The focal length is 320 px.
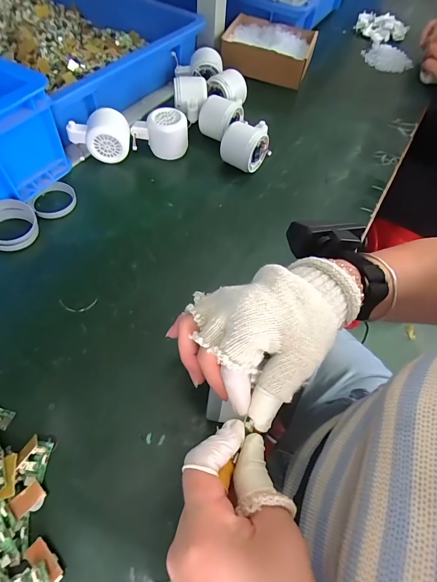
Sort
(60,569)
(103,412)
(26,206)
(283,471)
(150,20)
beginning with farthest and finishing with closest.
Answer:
(150,20), (26,206), (283,471), (103,412), (60,569)

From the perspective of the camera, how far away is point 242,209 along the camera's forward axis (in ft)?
1.493

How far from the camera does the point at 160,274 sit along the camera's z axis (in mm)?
390

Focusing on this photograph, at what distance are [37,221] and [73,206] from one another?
49 mm

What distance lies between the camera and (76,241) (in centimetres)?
41.1

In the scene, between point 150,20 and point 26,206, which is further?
point 150,20

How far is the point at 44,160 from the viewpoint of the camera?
17.15 inches

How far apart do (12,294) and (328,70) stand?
0.776 metres

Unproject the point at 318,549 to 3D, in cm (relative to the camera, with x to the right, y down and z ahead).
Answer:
(7.5, 19.5, 24.4)

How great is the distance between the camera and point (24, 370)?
1.050ft

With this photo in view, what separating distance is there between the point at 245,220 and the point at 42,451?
1.138 feet

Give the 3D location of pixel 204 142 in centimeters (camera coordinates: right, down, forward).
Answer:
(-2.3, -24.5, 53.4)

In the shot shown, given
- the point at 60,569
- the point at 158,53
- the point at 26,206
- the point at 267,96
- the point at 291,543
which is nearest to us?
the point at 291,543

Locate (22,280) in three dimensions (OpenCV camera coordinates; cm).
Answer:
(-22.7, -1.2, 37.5)

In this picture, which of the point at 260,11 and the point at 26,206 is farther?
the point at 260,11

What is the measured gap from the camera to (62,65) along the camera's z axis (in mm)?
555

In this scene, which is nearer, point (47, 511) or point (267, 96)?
point (47, 511)

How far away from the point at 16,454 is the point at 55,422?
0.035 m

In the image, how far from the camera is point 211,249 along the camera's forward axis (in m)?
0.424

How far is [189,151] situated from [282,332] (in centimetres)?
40.6

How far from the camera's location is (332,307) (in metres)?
0.233

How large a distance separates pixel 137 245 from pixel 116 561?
31.4 cm

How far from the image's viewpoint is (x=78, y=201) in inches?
17.67
